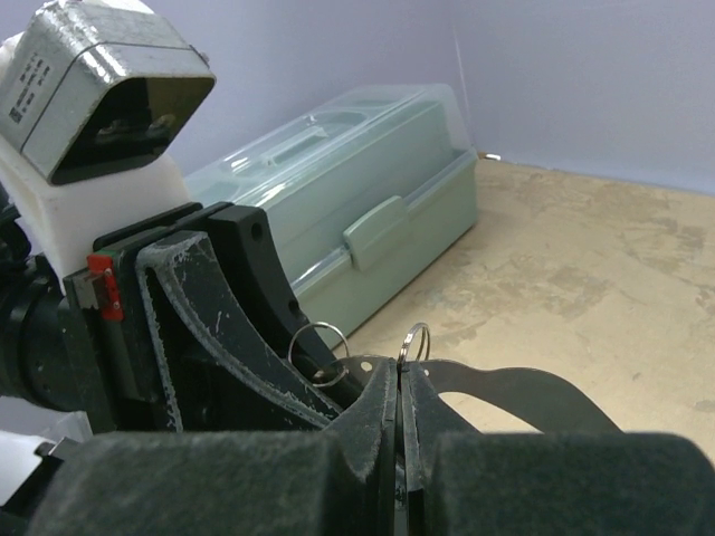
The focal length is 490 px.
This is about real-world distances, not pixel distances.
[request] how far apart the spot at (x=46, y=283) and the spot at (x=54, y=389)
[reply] Approx. 3.7 cm.
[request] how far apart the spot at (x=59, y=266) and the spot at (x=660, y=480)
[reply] Approx. 15.1 cm.
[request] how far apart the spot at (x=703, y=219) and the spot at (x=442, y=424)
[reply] Approx. 64.5 cm.
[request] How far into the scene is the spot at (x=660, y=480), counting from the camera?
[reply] Approx. 3.0 cm.
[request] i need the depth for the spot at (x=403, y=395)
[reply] Approx. 11.0 cm.
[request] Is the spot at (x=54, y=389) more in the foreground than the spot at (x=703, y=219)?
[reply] Yes.
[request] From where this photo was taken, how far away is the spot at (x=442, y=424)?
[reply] Approx. 8.9 cm.
